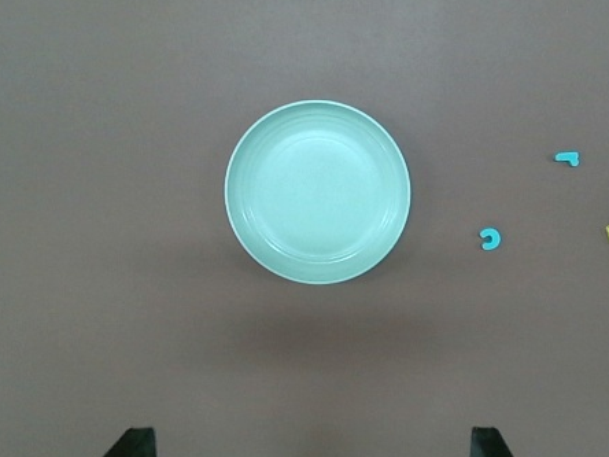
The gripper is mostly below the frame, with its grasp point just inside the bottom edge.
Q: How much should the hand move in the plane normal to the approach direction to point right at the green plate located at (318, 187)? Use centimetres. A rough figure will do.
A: You'd move 2 cm left and 8 cm up.
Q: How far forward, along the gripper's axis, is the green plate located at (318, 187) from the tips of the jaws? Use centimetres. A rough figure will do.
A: Around 43 cm forward.
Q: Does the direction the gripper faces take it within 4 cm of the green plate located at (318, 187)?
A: no
